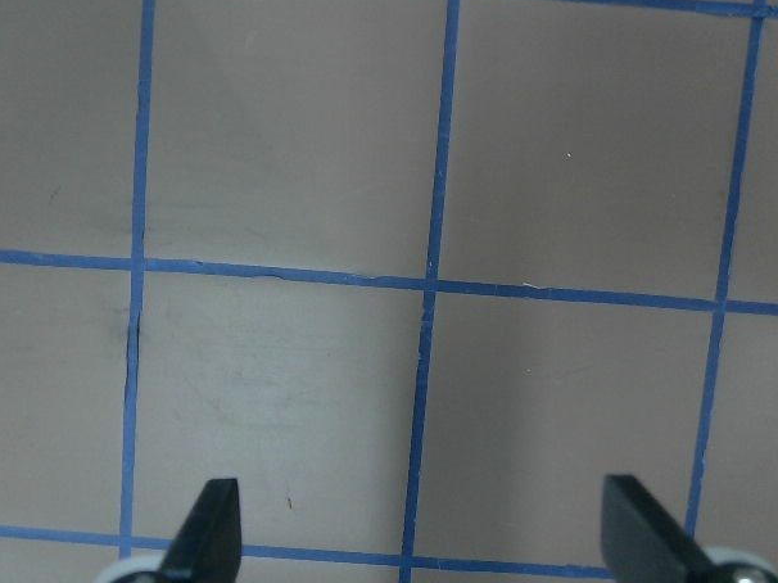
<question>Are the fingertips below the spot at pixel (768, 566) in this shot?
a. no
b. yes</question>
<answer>a</answer>
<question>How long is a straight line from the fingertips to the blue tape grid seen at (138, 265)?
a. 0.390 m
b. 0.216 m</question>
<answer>a</answer>
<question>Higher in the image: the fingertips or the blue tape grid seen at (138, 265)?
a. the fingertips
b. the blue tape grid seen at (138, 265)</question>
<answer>b</answer>
